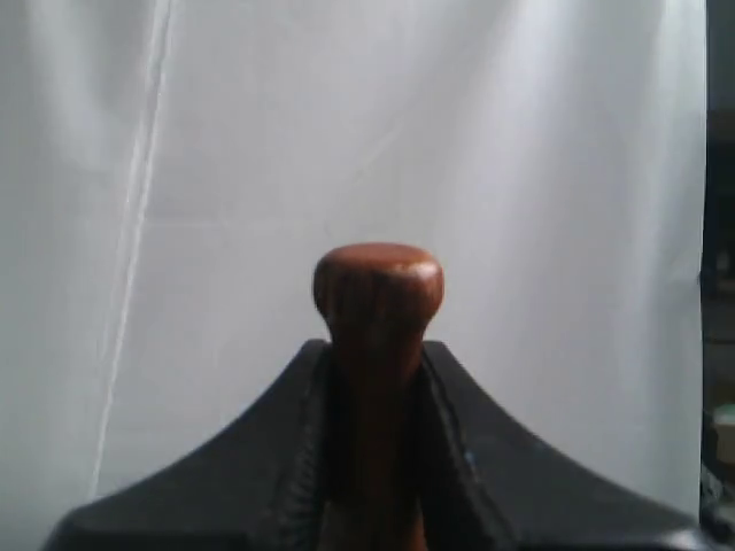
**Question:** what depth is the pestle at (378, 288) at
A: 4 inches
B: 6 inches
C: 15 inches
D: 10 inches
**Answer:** A: 4 inches

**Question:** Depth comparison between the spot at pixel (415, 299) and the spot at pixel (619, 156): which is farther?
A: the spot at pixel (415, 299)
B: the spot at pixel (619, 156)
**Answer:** B: the spot at pixel (619, 156)

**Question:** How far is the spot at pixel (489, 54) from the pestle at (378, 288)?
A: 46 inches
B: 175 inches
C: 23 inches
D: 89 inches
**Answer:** C: 23 inches

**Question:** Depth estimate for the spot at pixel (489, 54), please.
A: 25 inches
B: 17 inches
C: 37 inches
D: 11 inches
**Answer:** A: 25 inches

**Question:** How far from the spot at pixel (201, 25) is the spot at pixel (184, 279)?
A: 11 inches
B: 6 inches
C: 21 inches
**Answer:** A: 11 inches

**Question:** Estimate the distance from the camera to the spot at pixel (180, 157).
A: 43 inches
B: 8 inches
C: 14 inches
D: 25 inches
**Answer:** D: 25 inches

